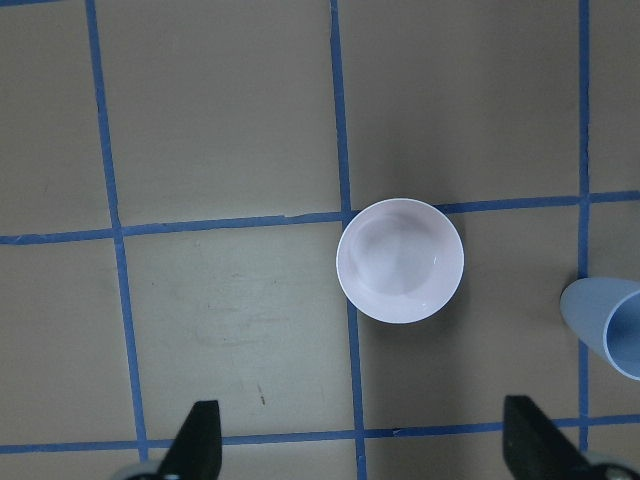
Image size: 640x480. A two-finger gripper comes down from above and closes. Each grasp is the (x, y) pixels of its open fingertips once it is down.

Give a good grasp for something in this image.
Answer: [[415, 241], [451, 212]]

